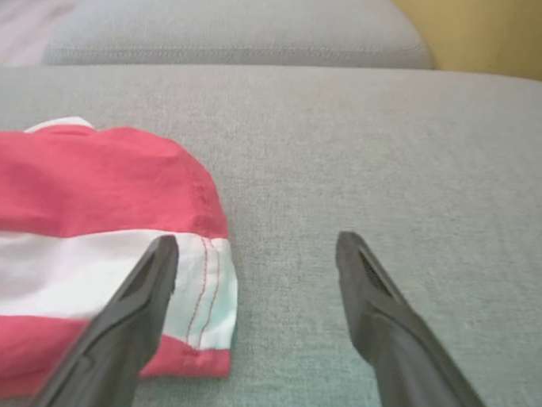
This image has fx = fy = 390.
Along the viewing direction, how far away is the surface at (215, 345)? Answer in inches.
5.3 inches
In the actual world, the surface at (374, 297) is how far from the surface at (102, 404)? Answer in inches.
2.2 inches
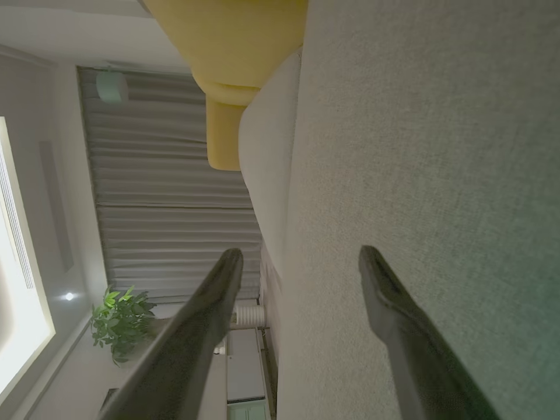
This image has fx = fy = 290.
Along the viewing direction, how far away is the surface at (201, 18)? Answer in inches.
23.5 inches
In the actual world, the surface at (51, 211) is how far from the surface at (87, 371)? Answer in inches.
69.8 inches
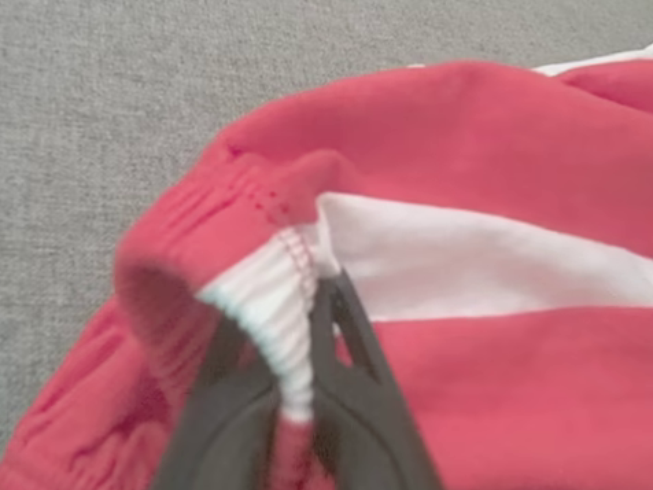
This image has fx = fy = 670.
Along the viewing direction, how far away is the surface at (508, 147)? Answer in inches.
5.7 inches
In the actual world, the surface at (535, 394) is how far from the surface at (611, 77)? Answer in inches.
3.9 inches
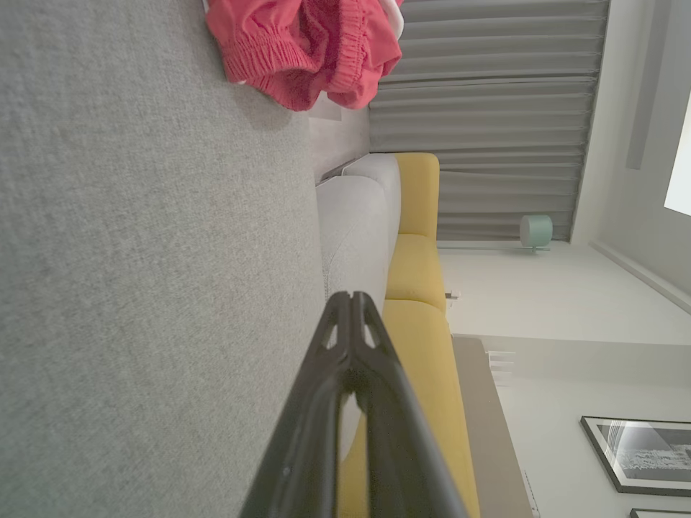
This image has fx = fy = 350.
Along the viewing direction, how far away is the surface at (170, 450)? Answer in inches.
6.2 inches
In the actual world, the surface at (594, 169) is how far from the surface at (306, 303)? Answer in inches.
151.8 inches
